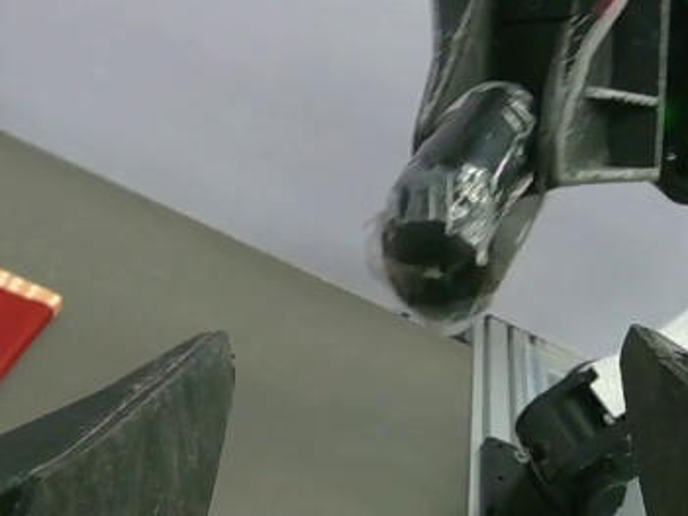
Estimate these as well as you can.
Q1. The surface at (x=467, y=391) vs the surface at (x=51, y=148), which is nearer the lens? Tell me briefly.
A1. The surface at (x=467, y=391), it seems.

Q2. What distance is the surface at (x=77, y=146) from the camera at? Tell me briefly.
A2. Estimated at 85.7 cm.

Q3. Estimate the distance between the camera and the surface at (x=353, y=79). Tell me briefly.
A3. About 77.1 cm from the camera.

